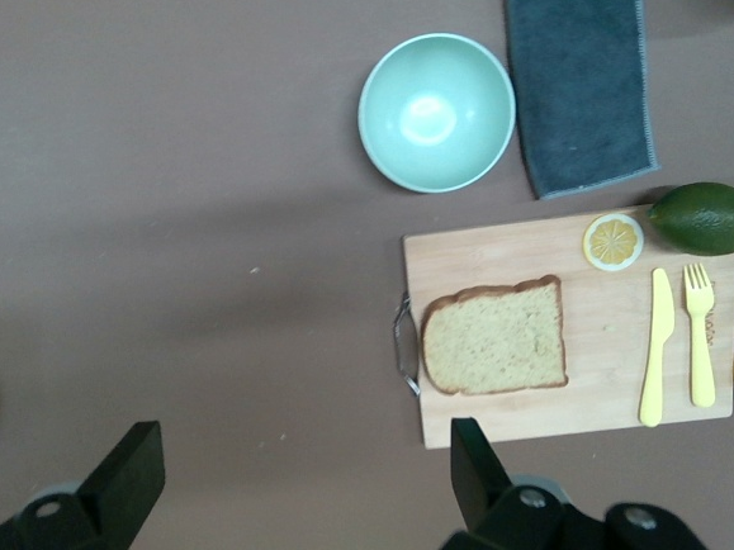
**Width across the lemon slice at pixel (614, 236), please. Give it in m.**
0.059 m

**Measure the lemon slice at pixel (614, 236) to the wooden cutting board at pixel (606, 306), straight line. Give it in m.**
0.074 m

